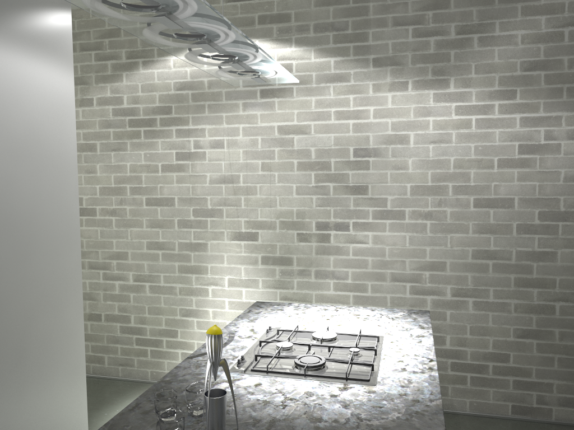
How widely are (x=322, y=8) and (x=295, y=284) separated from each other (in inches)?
77.5

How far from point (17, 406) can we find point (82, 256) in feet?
6.09

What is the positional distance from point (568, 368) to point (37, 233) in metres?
3.31

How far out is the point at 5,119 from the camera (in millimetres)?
2277

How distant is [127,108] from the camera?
389cm

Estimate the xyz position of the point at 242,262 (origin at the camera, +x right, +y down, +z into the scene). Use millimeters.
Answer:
(-336, 362, 3753)

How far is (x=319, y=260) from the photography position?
361cm

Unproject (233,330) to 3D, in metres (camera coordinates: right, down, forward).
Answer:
(-0.23, 0.50, 2.17)

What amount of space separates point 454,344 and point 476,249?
68 cm

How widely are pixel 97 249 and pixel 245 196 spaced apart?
1.34 metres

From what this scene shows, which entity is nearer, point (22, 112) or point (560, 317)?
point (22, 112)

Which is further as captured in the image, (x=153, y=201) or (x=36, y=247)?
(x=153, y=201)

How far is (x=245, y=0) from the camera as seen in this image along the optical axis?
3.59 meters

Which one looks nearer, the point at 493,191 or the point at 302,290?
the point at 493,191

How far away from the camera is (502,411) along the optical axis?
3.38 meters

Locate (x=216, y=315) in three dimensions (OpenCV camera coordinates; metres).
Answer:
(-0.55, 0.78, 3.84)

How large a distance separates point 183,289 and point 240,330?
1.82 meters

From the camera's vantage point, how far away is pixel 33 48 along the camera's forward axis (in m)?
2.44

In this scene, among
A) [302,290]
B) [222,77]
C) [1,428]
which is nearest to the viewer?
[222,77]

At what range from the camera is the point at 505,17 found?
10.5 ft

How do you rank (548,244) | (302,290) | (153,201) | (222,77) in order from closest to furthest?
(222,77) → (548,244) → (302,290) → (153,201)

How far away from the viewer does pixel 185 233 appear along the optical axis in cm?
385

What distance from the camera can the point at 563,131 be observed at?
316 cm
